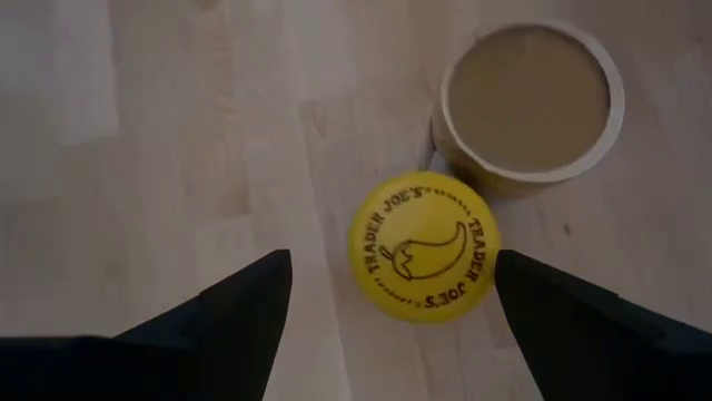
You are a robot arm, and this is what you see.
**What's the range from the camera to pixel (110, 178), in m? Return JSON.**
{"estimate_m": 0.245}

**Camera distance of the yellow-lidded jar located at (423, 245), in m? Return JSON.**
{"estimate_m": 0.113}

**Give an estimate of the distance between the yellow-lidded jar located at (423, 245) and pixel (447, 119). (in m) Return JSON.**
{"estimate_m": 0.041}

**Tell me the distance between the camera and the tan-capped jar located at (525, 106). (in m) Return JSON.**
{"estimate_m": 0.124}

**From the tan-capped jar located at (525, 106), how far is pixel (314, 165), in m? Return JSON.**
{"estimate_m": 0.141}

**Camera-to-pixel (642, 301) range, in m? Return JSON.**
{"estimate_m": 0.205}

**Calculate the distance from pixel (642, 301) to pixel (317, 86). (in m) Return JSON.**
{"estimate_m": 0.235}

